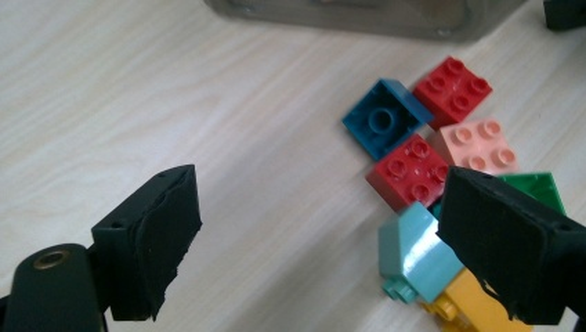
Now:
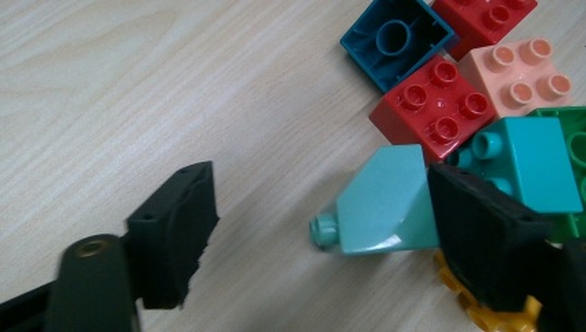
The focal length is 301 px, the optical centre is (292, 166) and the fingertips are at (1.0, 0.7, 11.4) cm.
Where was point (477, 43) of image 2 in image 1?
[446, 122]
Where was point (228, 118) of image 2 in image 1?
[258, 180]
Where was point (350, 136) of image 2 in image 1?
[351, 192]
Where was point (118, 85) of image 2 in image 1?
[175, 156]
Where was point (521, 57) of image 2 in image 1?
[478, 135]
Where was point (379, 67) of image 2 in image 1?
[372, 138]
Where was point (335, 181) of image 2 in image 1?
[341, 230]
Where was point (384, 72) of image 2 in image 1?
[376, 142]
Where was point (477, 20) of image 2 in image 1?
[445, 104]
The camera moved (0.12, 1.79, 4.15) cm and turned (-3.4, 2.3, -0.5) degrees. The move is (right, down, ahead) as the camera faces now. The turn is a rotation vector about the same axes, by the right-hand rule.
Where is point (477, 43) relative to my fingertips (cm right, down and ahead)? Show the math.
In image 1: (446, 122)
Lens distortion: small
With the camera's turn undone = (446, 122) rotated by (3.4, -2.3, 0.5) degrees = (433, 106)
Parallax in y = 106 − 43 = 63 px
Pixels from centre = 106 − 166 = -60 px
Depth = (focal length × move down − pixels from centre × move ahead) ÷ parallax = (301 × 1.79 − (-60) × 4.15) ÷ 63 = (538.79 − (-249)) ÷ 63 = 787.79 ÷ 63 = 12.5 cm
Right of the camera = (x − centre x) × depth ÷ focal length = (477 − 292) × 12.5 ÷ 301 = 7.7 cm
Down from the camera = (y − centre y) × depth ÷ focal length = (43 − 166) × 12.5 ÷ 301 = -5.1 cm
From the fingertips = (right, down, depth) − fingertips = (7.7, -5.1, 12.5) − (1.0, 0.7, 11.4) = (6.7, -5.8, 1.1) cm
Between the fingers? no
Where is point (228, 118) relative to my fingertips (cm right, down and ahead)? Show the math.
In image 1: (258, 180)
Lens distortion: small
With the camera's turn undone = (258, 180) rotated by (3.4, -2.3, 0.5) degrees = (246, 162)
Parallax in y = 162 − 118 = 44 px
Pixels from centre = 162 − 166 = -4 px
Depth = (focal length × move down − pixels from centre × move ahead) ÷ parallax = (301 × 1.79 − (-4) × 4.15) ÷ 44 = (538.79 − (-16.6)) ÷ 44 = 555.39 ÷ 44 = 12.6 cm
Right of the camera = (x − centre x) × depth ÷ focal length = (228 − 292) × 12.6 ÷ 301 = -2.7 cm
Down from the camera = (y − centre y) × depth ÷ focal length = (118 − 166) × 12.6 ÷ 301 = -2.0 cm
From the fingertips = (right, down, depth) − fingertips = (-2.7, -2.0, 12.6) − (1.0, 0.7, 11.4) = (-3.7, -2.7, 1.2) cm
Between the fingers? no
